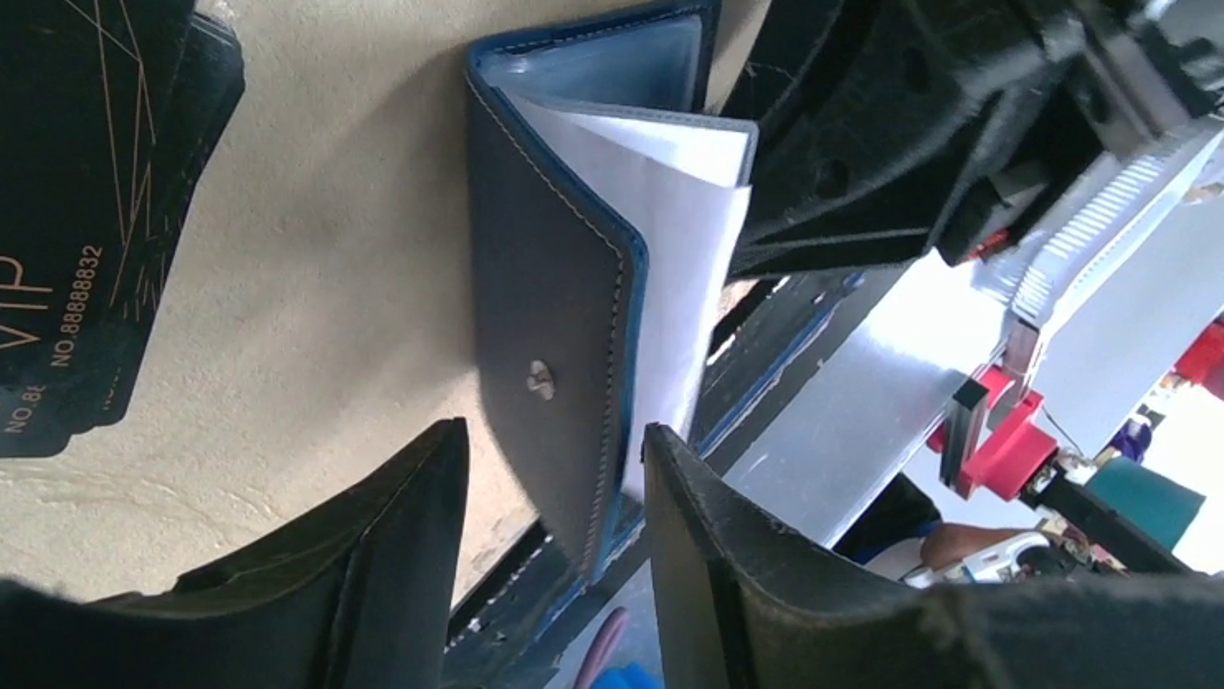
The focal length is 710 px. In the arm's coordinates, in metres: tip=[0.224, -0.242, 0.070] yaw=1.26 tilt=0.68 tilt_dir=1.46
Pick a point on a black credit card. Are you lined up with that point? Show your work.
Black credit card: pixel (32, 5)
Going straight down, the gripper lands at: (407, 284)
Error right in the image ≈ -0.051 m
Error up in the image ≈ 0.084 m
Image right, in the arm's axes = (cos(yaw), sin(yaw)) = (cos(1.26), sin(1.26)) = (0.306, 0.952)
Image up, in the arm's axes = (-sin(yaw), cos(yaw)) = (-0.952, 0.306)
Move = error right * image right + error up * image up = -0.051 * (0.306, 0.952) + 0.084 * (-0.952, 0.306) = (-0.096, -0.023) m
Goal = tip + move = (0.224, -0.242) + (-0.096, -0.023) = (0.128, -0.265) m
Distance to move = sqrt((-0.096)^2 + (-0.023)^2) = 0.099 m
Lined up (within 0.02 m)? 0.099 >= 0.02, so no
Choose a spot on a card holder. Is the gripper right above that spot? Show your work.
Card holder: pixel (597, 73)
Going straight down, the gripper lands at: (407, 284)
Error right in the image ≈ 0.054 m
Error up in the image ≈ 0.047 m
Image right, in the arm's axes = (cos(yaw), sin(yaw)) = (cos(1.26), sin(1.26)) = (0.306, 0.952)
Image up, in the arm's axes = (-sin(yaw), cos(yaw)) = (-0.952, 0.306)
Move = error right * image right + error up * image up = 0.054 * (0.306, 0.952) + 0.047 * (-0.952, 0.306) = (-0.028, 0.066) m
Goal = tip + move = (0.224, -0.242) + (-0.028, 0.066) = (0.196, -0.176) m
Distance to move = sqrt((-0.028)^2 + 0.066^2) = 0.072 m
Lined up (within 0.02 m)? 0.072 >= 0.02, so no
